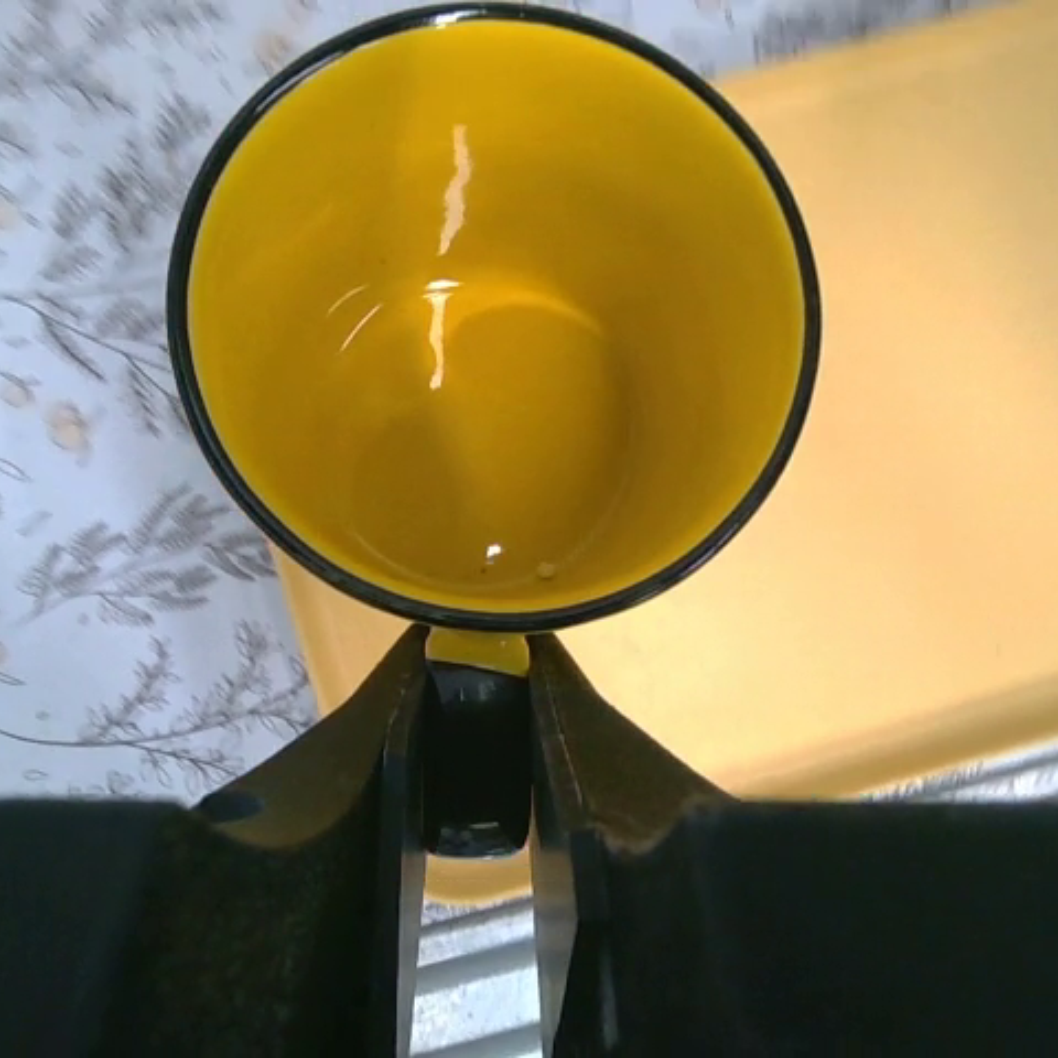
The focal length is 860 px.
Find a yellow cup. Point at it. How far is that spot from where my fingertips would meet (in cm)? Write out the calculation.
Where the fingertips would meet: pixel (477, 648), depth ≈ 14.9 cm
Yellow cup: pixel (497, 314), depth ≈ 17.5 cm
Ahead = object depth - fingertip depth = 17.5 - 14.9 = 2.6 cm
Right of the fingertips ≈ 0.3 cm
Down from the fingertips ≈ -6.5 cm
Distance = √(ahead² + right² + down²) = √(2.6² + 0.3² + (-6.5)²) = 7.0 cm
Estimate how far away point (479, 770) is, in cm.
12.4
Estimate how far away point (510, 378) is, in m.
0.175
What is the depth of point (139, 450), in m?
0.263
